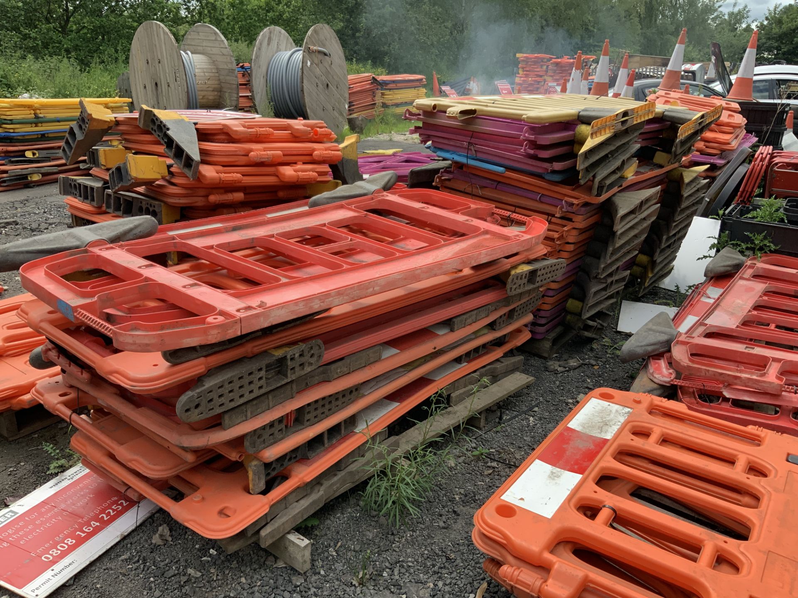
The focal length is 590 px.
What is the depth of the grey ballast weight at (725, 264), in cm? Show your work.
Endpoints: (709, 278), (737, 250)
Physical size ≈ 31.2 cm
Size in the image = √((737 - 709)² + (278 - 250)²) = 40 px
Depth = focal length × physical size / size in the image = 590 × 31.2 / 40 = 460.2 cm
